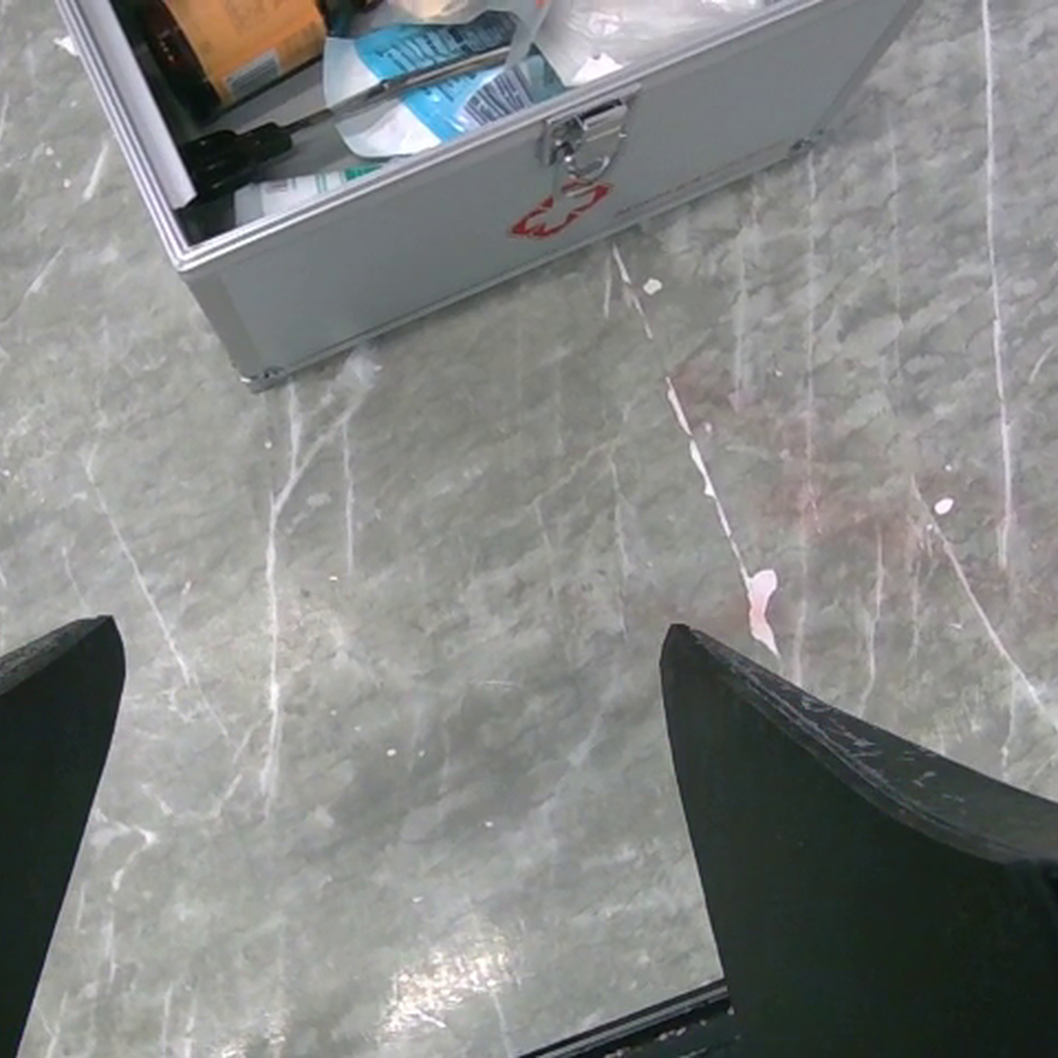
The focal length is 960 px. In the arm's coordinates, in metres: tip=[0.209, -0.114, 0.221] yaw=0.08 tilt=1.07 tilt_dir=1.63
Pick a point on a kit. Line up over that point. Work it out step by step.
Kit: pixel (316, 254)
Going straight down, the gripper lands at: (390, 683)
Gap right in the picture ≈ -0.023 m
Gap up in the picture ≈ 0.122 m
Picture right, in the arm's axes = (cos(yaw), sin(yaw)) = (cos(0.08), sin(0.08)) = (0.997, 0.080)
Picture up, in the arm's axes = (-sin(yaw), cos(yaw)) = (-0.080, 0.997)
Move = gap right × picture right + gap up × picture up = -0.023 × (0.997, 0.080) + 0.122 × (-0.080, 0.997) = (-0.033, 0.120) m
Target = tip + move = (0.209, -0.114) + (-0.033, 0.120) = (0.176, 0.006) m
Length of the move = √((-0.033)² + 0.120²) = 0.124 m
Lined up to begin with (within 0.02 m)? 0.124 ≥ 0.02, so no
